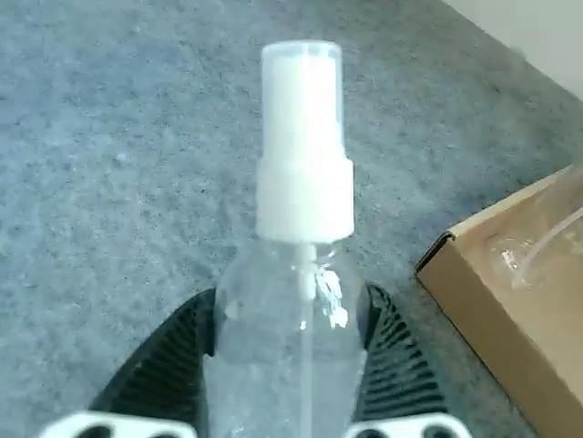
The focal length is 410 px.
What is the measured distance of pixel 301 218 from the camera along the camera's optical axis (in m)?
0.094

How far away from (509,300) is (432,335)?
56 millimetres

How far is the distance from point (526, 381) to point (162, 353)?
6.64 inches

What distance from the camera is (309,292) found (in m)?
0.098

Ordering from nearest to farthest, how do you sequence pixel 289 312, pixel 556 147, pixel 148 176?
pixel 289 312 → pixel 148 176 → pixel 556 147

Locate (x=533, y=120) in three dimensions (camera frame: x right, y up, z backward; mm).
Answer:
(195, 83, -347)

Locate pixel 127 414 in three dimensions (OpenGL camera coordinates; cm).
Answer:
(-3.1, -3.5, -7.3)

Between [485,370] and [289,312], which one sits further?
[485,370]

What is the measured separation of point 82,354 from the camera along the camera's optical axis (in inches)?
6.91

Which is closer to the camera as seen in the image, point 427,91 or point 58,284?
point 58,284

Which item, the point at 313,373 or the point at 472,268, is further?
the point at 472,268

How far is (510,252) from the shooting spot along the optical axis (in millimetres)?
252

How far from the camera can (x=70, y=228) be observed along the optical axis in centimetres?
20.8

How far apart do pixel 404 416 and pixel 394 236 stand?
0.576ft

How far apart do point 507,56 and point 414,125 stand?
0.173 meters

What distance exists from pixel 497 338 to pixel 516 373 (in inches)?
0.70

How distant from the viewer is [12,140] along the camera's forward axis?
23.2 centimetres

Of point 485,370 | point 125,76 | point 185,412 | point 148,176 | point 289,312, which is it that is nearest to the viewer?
point 185,412

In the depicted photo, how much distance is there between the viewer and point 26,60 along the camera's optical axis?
0.271m

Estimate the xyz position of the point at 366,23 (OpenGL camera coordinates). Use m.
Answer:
(0.061, 0.183, -0.385)

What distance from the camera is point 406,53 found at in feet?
1.208

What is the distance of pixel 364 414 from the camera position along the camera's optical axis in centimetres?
7.6

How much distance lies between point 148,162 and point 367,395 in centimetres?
20.2
